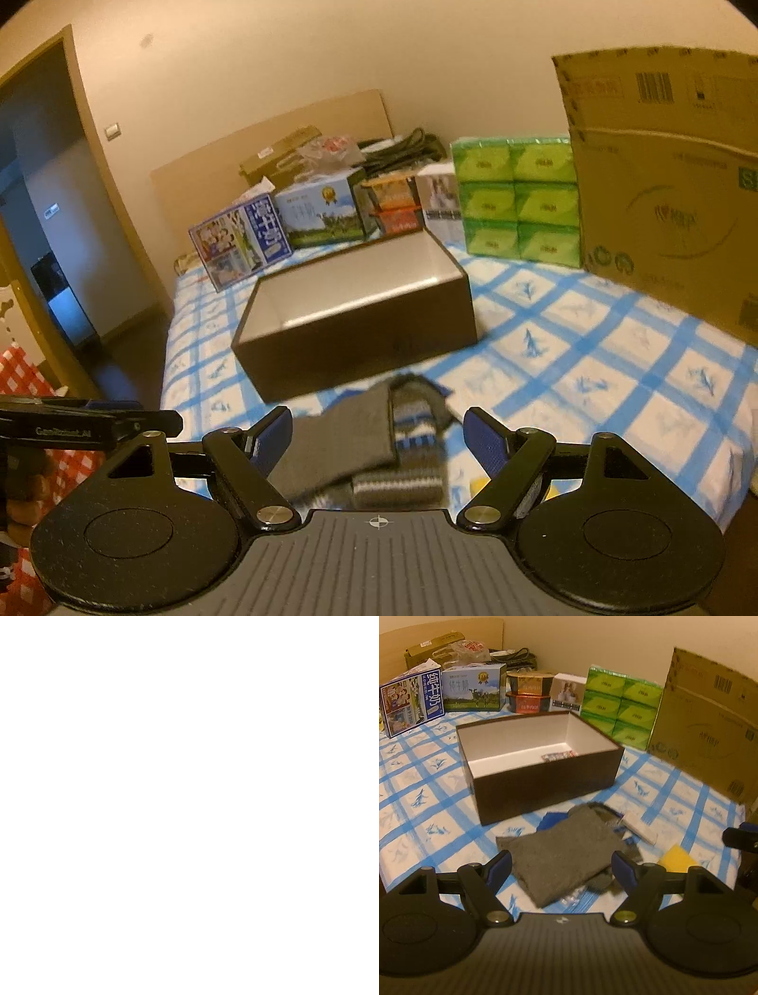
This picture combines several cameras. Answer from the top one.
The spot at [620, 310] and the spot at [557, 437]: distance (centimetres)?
26.2 cm

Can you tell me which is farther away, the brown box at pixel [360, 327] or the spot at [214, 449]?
the brown box at pixel [360, 327]

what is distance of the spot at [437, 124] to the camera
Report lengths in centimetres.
151.5 cm

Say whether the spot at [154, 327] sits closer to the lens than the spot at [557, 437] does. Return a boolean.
false

